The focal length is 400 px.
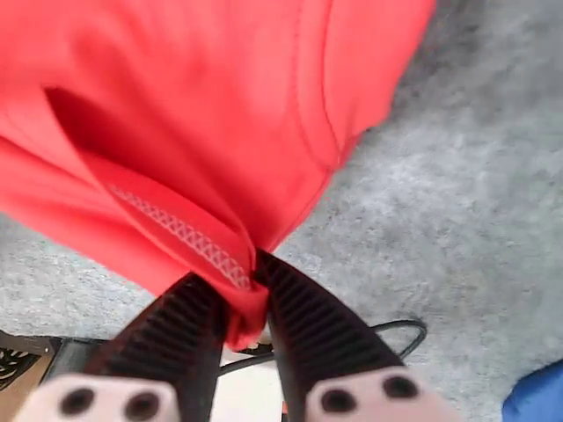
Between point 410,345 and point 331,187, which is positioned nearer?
point 331,187

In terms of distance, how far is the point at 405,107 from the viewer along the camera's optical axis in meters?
0.14

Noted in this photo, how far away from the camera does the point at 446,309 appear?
8.39 inches

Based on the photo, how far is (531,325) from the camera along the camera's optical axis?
0.21m

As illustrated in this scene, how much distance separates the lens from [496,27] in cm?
11.7

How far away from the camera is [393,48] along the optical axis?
11.8 centimetres

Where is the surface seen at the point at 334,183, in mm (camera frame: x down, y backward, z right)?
(-9, -162, 24)

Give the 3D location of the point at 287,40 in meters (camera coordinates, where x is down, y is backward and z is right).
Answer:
(-0.051, -0.124, 0.003)

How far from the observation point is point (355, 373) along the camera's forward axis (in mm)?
82

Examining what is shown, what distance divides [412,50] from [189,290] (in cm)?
9.6

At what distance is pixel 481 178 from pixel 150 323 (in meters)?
0.13

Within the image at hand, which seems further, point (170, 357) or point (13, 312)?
point (13, 312)

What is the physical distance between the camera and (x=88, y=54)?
5.18 inches

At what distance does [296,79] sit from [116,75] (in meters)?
0.06

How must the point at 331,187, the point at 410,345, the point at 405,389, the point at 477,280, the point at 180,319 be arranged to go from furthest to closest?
the point at 410,345 > the point at 477,280 > the point at 331,187 > the point at 180,319 > the point at 405,389

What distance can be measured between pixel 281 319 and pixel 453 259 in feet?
0.39

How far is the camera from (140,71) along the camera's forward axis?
0.14 metres

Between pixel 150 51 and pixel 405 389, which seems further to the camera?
pixel 150 51

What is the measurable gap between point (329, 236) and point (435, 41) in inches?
3.68

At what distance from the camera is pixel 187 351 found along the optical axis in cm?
9.0

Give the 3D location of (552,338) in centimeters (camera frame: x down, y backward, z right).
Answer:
(7.3, -22.0, 15.3)

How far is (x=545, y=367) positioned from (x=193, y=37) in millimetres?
264

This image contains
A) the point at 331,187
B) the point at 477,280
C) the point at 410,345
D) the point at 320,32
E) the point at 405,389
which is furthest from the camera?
the point at 410,345
